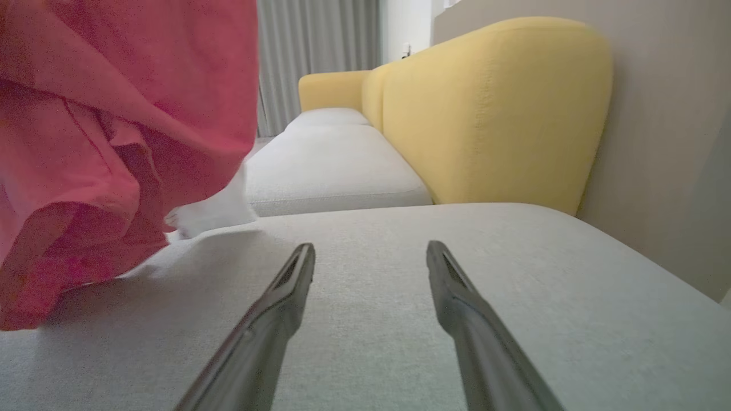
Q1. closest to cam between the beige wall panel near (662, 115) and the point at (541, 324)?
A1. the point at (541, 324)

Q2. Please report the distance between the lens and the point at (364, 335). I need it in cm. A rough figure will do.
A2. 23 centimeters

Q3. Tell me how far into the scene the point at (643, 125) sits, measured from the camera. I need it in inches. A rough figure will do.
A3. 20 inches

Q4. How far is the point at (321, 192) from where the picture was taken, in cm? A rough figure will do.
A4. 66 centimeters

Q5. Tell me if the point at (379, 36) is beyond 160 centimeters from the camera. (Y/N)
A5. Y

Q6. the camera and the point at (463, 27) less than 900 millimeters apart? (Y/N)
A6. N

